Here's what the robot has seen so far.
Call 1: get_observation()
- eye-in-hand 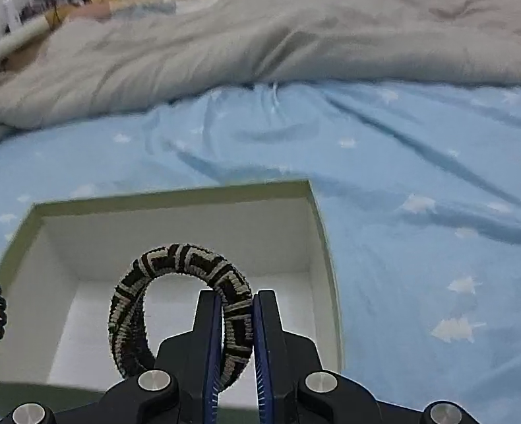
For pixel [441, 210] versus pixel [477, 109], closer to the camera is pixel [441, 210].
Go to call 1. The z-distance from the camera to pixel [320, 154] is 49.9 centimetres.
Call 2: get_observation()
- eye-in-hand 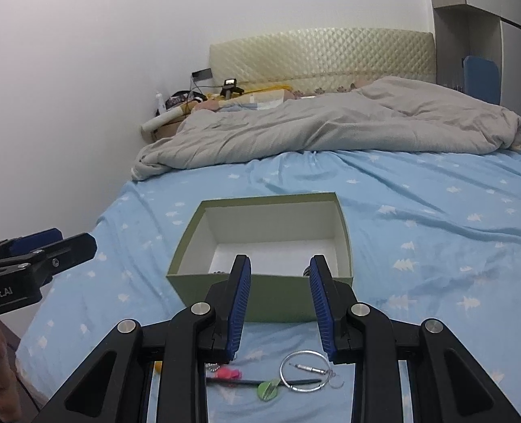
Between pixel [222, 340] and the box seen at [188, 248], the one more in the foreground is pixel [222, 340].
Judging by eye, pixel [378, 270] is 37.0 centimetres from the camera.
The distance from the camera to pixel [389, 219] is 46.1 centimetres.
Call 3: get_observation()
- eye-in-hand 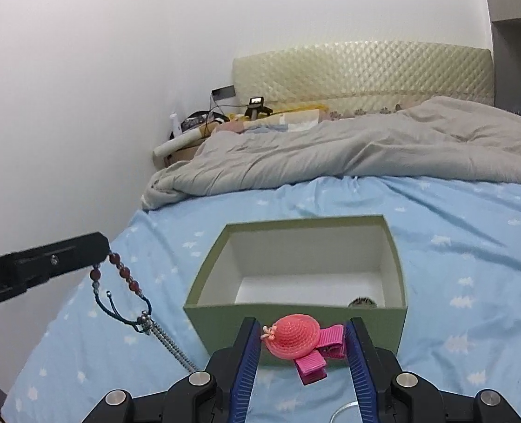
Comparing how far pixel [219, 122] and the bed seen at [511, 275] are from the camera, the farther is pixel [219, 122].
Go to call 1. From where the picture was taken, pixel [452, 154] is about 46.3 centimetres away.
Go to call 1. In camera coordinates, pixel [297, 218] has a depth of 32.1 centimetres.
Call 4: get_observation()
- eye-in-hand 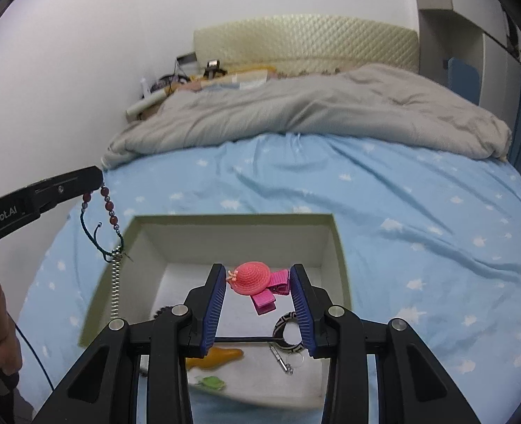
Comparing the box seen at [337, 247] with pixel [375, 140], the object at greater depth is pixel [375, 140].
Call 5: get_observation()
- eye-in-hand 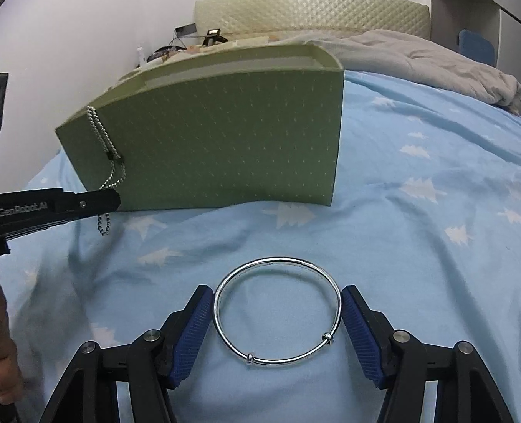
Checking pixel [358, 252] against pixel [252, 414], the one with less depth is pixel [252, 414].
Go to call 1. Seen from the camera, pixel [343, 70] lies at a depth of 63.3 centimetres.
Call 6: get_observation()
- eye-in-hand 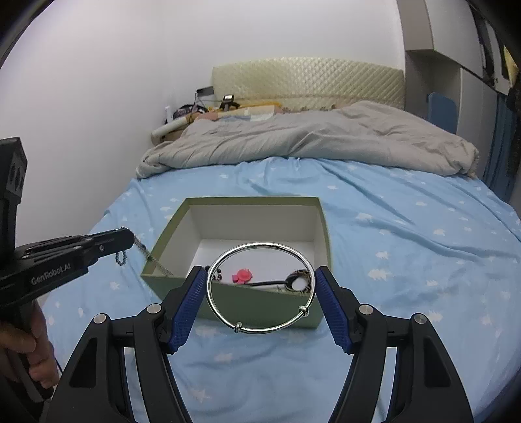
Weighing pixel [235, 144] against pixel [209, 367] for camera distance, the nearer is pixel [209, 367].
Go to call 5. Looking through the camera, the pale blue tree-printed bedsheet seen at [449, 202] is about 15.9 centimetres away.
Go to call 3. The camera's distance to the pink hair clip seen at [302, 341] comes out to 10.5 centimetres.
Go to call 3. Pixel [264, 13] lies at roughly 156.7 centimetres from the camera.
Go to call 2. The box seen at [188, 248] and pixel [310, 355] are 23.9 centimetres apart.
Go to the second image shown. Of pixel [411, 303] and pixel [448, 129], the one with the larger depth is pixel [448, 129].
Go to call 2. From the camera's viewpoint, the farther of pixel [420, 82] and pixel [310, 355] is pixel [420, 82].
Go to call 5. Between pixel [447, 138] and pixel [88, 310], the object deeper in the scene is pixel [447, 138].
